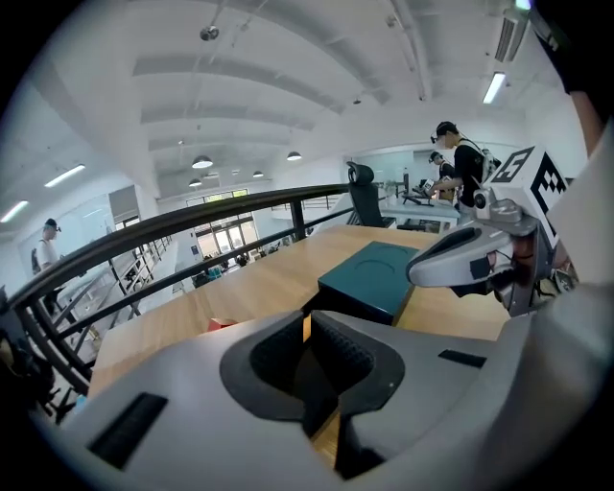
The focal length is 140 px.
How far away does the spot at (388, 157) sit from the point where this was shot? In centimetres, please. ~437.1 centimetres.
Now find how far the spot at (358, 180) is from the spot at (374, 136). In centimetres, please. ~449.2 centimetres.
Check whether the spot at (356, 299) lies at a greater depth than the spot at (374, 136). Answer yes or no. No.
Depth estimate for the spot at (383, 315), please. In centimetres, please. ~17.9 centimetres.
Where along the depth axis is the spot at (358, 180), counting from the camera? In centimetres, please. ~87.2 centimetres.
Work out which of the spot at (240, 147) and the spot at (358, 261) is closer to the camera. The spot at (358, 261).
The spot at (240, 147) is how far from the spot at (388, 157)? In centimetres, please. ~523.5 centimetres.
